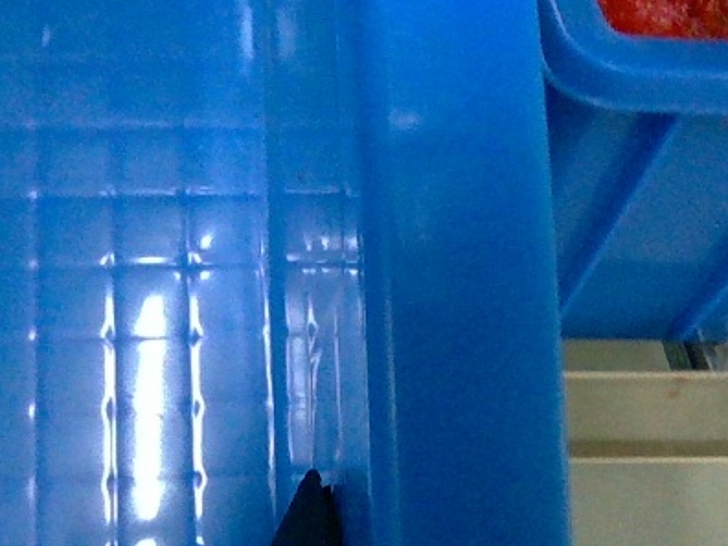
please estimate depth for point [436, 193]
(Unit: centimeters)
The depth is 6.4 cm.

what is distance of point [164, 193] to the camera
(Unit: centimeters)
Close to 22.6 cm.

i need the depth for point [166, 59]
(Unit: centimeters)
Point [166, 59] sits about 23.5 cm away.

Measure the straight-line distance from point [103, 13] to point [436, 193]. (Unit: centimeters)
I'd say 20.7 cm.

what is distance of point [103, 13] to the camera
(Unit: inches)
It's about 9.3 in away.

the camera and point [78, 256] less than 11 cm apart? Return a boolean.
false

